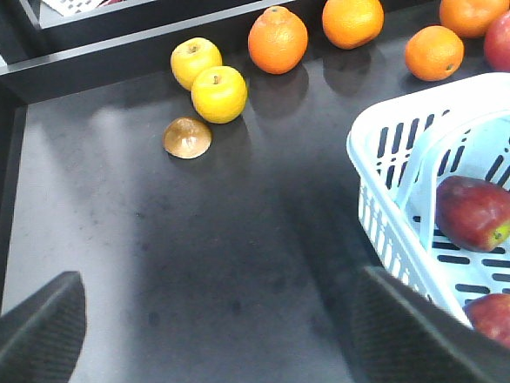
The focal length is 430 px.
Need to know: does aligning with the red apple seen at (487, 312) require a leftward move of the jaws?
no
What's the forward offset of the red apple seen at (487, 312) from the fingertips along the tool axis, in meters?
0.207
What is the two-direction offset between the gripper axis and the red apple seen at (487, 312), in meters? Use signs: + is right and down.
(0.233, 0.165)
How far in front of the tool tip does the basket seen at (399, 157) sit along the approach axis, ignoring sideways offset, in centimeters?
34.8
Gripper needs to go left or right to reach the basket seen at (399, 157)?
right
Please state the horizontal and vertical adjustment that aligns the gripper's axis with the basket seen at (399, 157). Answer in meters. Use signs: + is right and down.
(0.198, 0.068)
